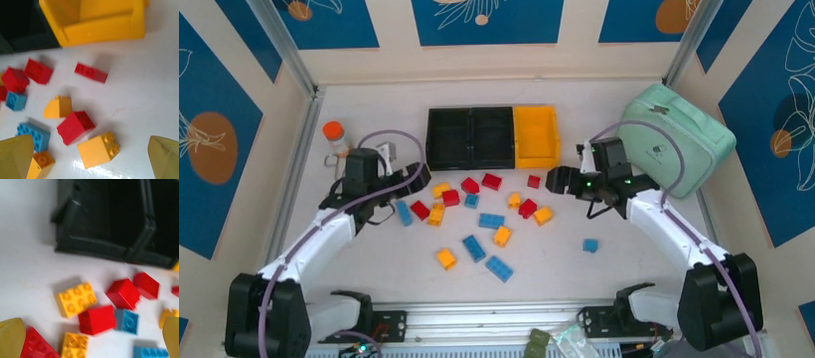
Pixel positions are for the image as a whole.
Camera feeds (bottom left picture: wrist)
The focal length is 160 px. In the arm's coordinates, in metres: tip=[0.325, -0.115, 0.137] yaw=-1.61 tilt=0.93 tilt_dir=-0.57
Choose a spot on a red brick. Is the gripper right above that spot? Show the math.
Red brick: pixel (97, 319)
Spot straight below the gripper: (36, 322)
Gap right in the picture ≈ 0.066 m
Gap up in the picture ≈ 0.003 m
Picture right, in the arm's axes = (cos(yaw), sin(yaw)) = (cos(-1.61), sin(-1.61)) = (-0.039, -0.999)
Picture up, in the arm's axes = (-sin(yaw), cos(yaw)) = (0.999, -0.039)
Move = gap right × picture right + gap up × picture up = 0.066 × (-0.039, -0.999) + 0.003 × (0.999, -0.039) = (0.000, -0.066) m
Goal = tip + move = (0.325, -0.115) + (0.000, -0.066) = (0.325, -0.181) m
Distance to move = √(0.000² + (-0.066)²) = 0.066 m
Lined up (within 0.02 m)? 0.066 ≥ 0.02, so no
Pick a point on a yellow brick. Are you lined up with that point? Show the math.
Yellow brick: pixel (76, 299)
Spot straight below the gripper: (36, 322)
Gap right in the picture ≈ 0.042 m
Gap up in the picture ≈ 0.028 m
Picture right, in the arm's axes = (cos(yaw), sin(yaw)) = (cos(-1.61), sin(-1.61)) = (-0.039, -0.999)
Picture up, in the arm's axes = (-sin(yaw), cos(yaw)) = (0.999, -0.039)
Move = gap right × picture right + gap up × picture up = 0.042 × (-0.039, -0.999) + 0.028 × (0.999, -0.039) = (0.026, -0.043) m
Goal = tip + move = (0.325, -0.115) + (0.026, -0.043) = (0.351, -0.158) m
Distance to move = √(0.026² + (-0.043)²) = 0.050 m
Lined up (within 0.02 m)? 0.050 ≥ 0.02, so no
